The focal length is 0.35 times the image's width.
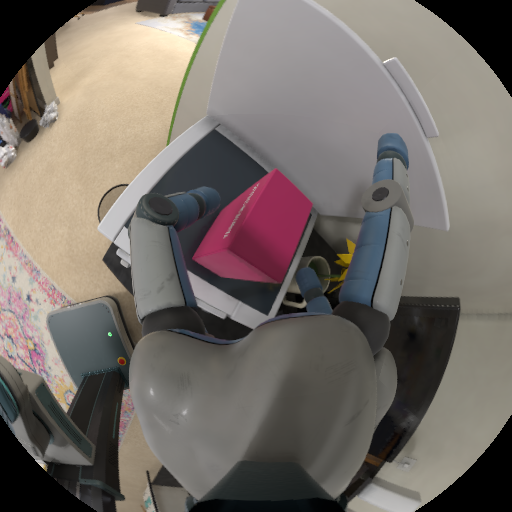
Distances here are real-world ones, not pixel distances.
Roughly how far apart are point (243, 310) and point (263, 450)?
305 mm

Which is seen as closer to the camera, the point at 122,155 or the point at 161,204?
the point at 161,204

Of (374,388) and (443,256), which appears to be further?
(443,256)

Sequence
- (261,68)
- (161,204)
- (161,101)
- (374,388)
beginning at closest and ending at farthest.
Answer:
(374,388) → (161,204) → (261,68) → (161,101)

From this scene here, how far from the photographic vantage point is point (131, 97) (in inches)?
33.18

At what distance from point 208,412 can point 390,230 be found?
75 mm

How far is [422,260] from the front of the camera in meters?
0.451

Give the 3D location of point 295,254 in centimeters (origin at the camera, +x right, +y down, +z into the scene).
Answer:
(8.5, -0.3, 38.5)

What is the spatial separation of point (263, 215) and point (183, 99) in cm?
49.4

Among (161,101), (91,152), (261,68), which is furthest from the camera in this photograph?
(161,101)

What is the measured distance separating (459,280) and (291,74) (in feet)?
2.788

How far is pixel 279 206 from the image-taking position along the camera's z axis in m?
0.166

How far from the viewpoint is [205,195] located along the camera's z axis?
0.362 ft

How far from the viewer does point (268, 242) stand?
0.157 meters

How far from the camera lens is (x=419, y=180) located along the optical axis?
0.134 metres

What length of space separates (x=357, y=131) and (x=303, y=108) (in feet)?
0.232

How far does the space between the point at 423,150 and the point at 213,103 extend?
327 mm

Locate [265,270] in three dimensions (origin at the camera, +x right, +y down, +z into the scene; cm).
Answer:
(0.8, 1.2, 15.4)

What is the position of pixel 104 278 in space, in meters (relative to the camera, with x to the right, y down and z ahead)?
(-0.909, 0.135, 0.816)

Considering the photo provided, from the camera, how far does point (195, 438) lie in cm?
2.5

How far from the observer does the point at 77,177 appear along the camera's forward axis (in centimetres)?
70.2

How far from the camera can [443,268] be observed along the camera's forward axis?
0.404m

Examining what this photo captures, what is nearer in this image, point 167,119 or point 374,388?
point 374,388
